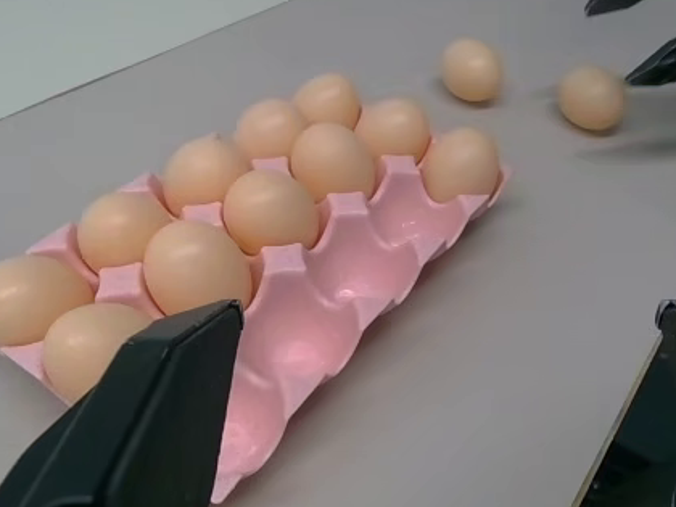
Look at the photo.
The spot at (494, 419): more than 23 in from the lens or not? no
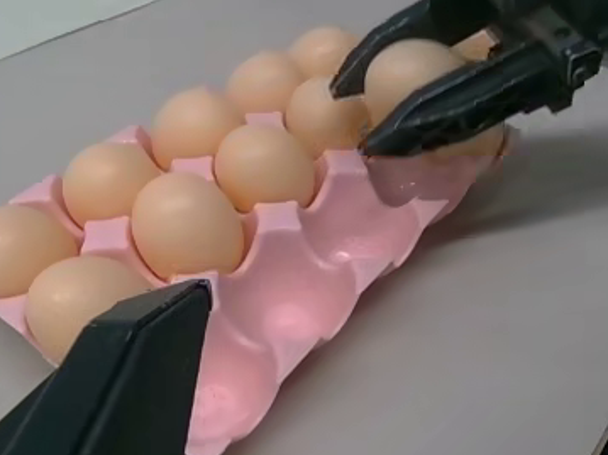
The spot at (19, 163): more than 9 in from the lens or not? yes
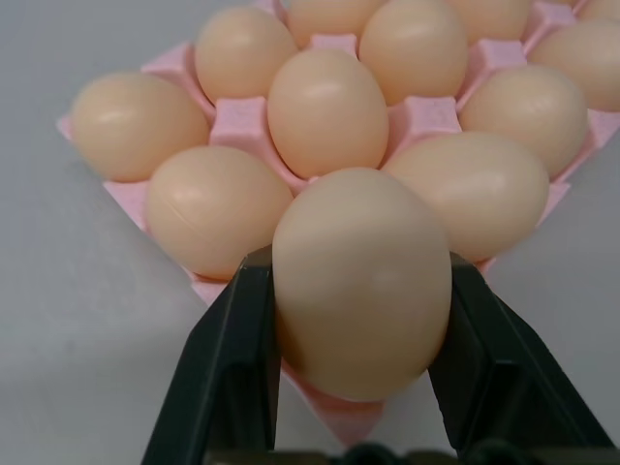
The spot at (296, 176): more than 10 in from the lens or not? no
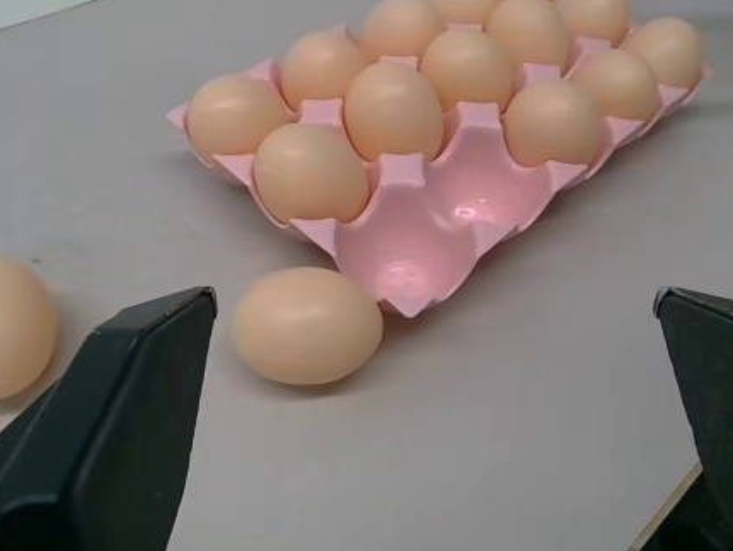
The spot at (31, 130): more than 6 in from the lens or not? yes
